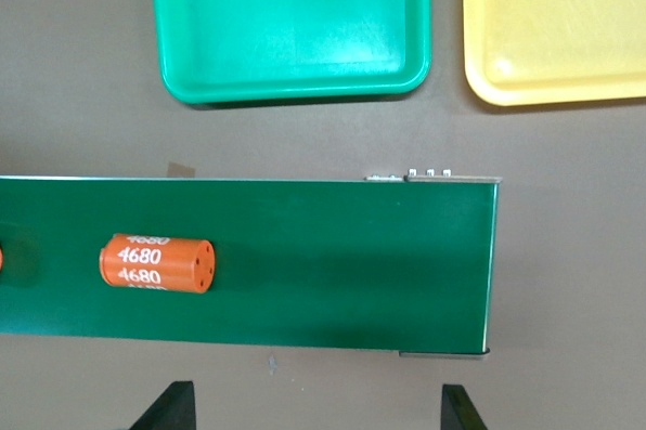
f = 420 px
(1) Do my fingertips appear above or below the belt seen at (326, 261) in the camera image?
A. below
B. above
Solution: A.
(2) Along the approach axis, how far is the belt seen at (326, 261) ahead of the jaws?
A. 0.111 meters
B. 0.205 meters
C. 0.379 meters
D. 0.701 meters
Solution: B.
